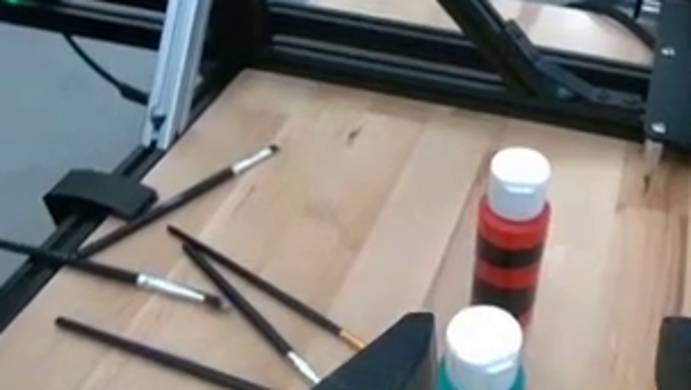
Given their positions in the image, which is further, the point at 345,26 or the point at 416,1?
the point at 416,1

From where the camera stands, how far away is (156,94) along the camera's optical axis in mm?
524

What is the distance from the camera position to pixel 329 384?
81mm

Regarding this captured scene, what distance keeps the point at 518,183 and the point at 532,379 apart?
0.105m

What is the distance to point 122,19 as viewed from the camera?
621mm

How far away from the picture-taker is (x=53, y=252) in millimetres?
443

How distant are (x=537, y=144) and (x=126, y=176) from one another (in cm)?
26.7

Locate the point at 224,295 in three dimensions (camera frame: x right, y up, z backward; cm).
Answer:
(-6.2, -5.5, -41.2)

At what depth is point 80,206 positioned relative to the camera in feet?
1.547

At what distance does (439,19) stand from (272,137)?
19.2 cm

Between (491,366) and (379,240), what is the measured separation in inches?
7.73

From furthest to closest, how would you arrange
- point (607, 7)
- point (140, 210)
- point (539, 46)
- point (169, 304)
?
point (607, 7) → point (539, 46) → point (140, 210) → point (169, 304)

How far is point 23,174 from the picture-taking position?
1869mm

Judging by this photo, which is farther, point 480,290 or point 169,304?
point 169,304

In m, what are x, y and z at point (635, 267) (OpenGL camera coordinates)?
(0.169, -0.042, -0.408)

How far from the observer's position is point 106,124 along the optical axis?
79.07 inches

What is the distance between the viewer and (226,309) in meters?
0.406

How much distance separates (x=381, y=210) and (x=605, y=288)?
143 mm

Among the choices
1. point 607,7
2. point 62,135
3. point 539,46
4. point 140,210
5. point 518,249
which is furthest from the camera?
point 62,135

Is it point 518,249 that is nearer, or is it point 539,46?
point 518,249

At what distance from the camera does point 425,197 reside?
0.467m

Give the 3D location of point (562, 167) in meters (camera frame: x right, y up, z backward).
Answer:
(0.145, 0.019, -0.482)
